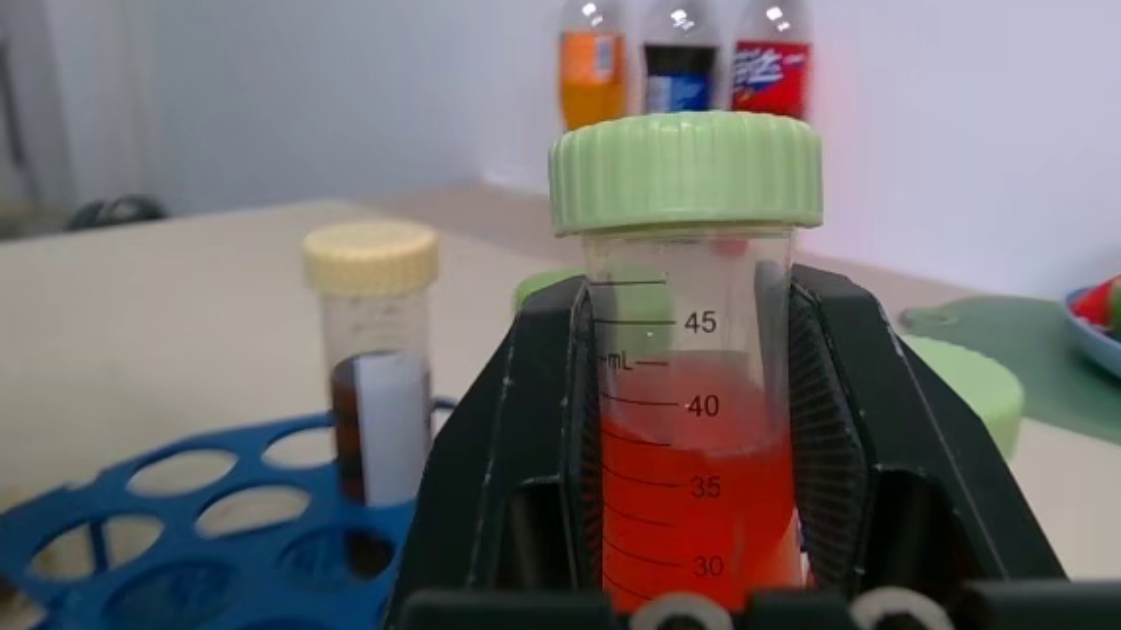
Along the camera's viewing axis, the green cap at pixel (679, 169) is 8cm out.
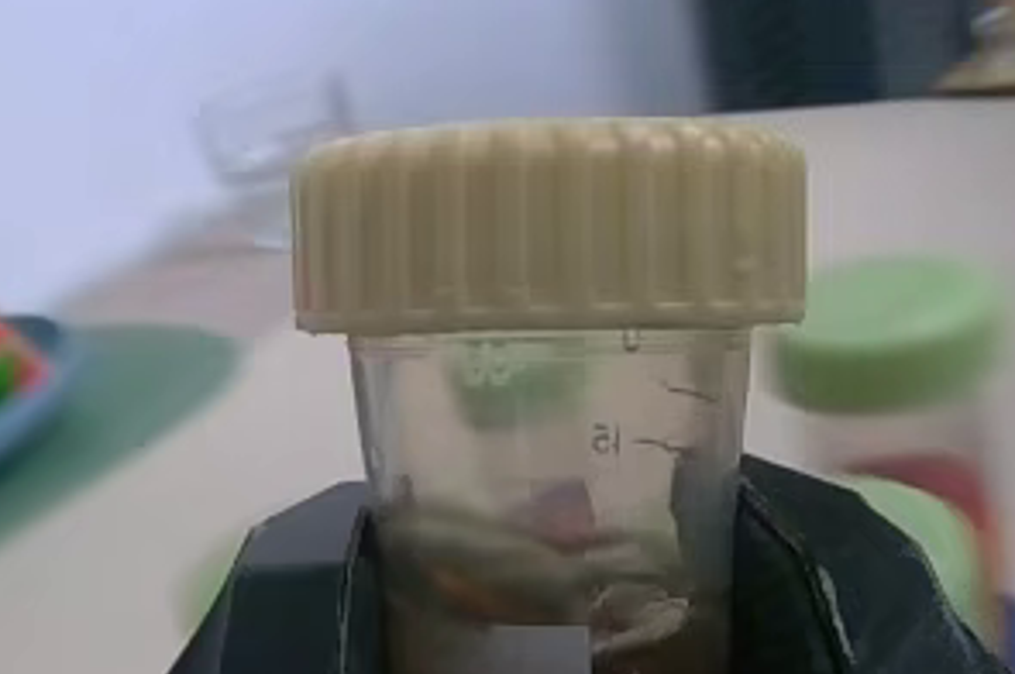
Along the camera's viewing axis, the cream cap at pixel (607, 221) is 7cm out.
